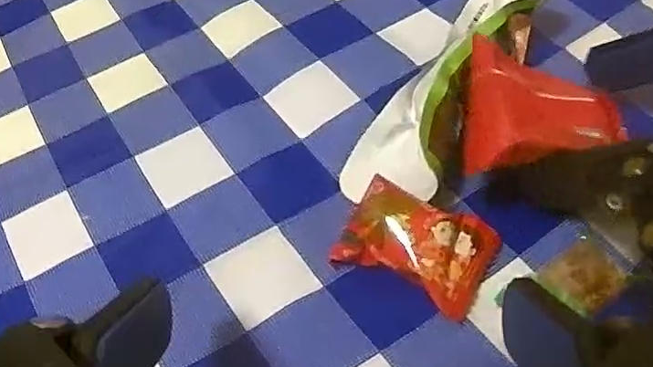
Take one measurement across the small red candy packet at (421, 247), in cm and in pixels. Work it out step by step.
True span ≈ 4.3 cm
Opposite edges: (352, 214), (482, 276)
Span in the image = sqrt((482 - 352)^2 + (276 - 214)^2) = 144 px
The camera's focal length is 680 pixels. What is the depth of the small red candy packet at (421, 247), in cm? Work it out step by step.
Distance from the camera = focal length * true span / span in the image = 680 * 4.3 / 144 = 20.3 cm
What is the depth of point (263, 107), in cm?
25.3
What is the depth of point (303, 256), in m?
0.21
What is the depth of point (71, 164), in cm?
23.7
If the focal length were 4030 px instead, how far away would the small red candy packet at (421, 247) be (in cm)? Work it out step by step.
Distance from the camera = focal length * true span / span in the image = 4030 * 4.3 / 144 = 120.3 cm
